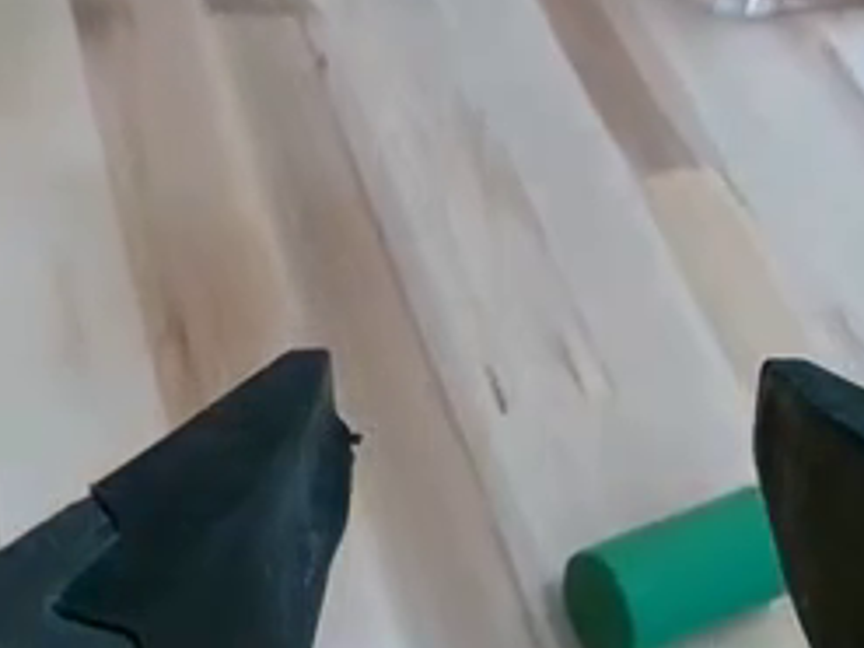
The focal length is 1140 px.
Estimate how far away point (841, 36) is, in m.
0.491
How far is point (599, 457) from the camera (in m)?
0.324
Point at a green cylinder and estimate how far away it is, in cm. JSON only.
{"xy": [676, 569], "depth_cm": 27.8}
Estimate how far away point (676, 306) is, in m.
0.369
